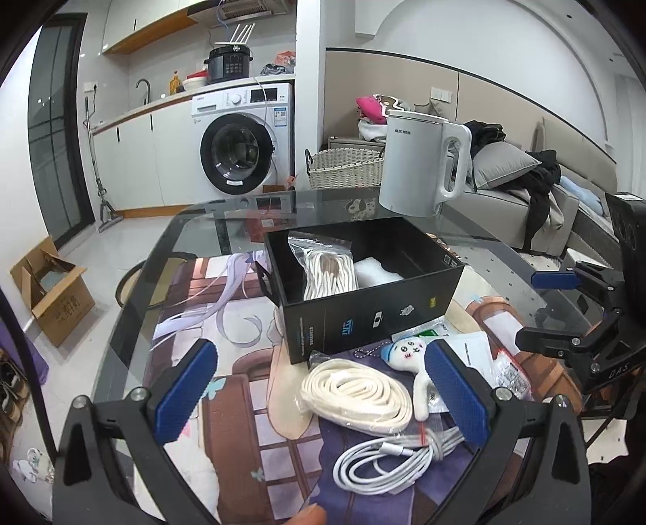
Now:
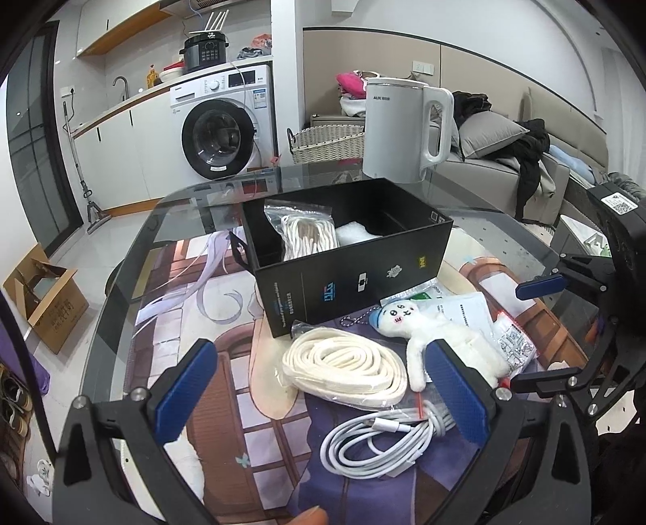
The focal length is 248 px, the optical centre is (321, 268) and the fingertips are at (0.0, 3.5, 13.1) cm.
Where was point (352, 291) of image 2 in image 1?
[367, 326]
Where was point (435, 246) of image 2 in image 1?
[446, 288]
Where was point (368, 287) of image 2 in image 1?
[382, 323]
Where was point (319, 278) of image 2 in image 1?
[339, 314]
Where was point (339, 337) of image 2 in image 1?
[353, 369]
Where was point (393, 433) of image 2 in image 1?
[396, 456]
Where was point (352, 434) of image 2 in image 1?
[360, 455]
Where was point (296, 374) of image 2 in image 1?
[314, 400]
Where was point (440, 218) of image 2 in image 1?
[452, 261]
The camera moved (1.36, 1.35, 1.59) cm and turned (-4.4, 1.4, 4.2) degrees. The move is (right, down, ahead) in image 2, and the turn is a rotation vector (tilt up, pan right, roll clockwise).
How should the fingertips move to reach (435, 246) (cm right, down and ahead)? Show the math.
Same point in image 1: (446, 288)
Lens distortion: too large to triangulate
Estimated depth: about 21.2 cm
Right of the camera: about 10.5 cm
Down from the camera: about -2.0 cm
Offset = (right, down, depth) - fingertips = (10.5, -2.0, 21.2) - (0.0, 3.5, 13.1) = (10.5, -5.5, 8.1) cm
If I closed now, would that point be between the fingertips? no
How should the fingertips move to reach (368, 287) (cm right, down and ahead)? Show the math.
Same point in image 1: (382, 323)
Lens distortion: too large to triangulate
Estimated depth: about 20.7 cm
Right of the camera = (x - centre x) * depth / focal length = (368 - 321) * 20.7 / 248 = 3.9 cm
Down from the camera = (y - centre y) * depth / focal length = (287 - 268) * 20.7 / 248 = 1.6 cm
Offset = (right, down, depth) - fingertips = (3.9, 1.6, 20.7) - (0.0, 3.5, 13.1) = (3.9, -1.9, 7.6) cm
If I closed now, would that point be between the fingertips? no
